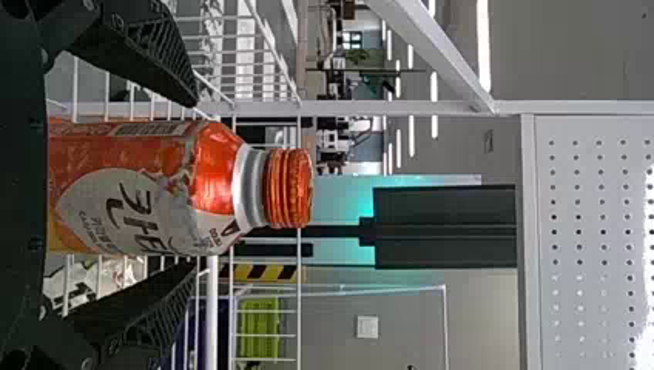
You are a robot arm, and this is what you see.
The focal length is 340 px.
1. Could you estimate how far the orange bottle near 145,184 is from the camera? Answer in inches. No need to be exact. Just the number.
5
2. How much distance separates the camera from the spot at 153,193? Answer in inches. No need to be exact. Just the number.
5
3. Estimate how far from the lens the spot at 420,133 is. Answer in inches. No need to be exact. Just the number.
276
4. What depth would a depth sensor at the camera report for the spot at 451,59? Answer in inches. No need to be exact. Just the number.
9
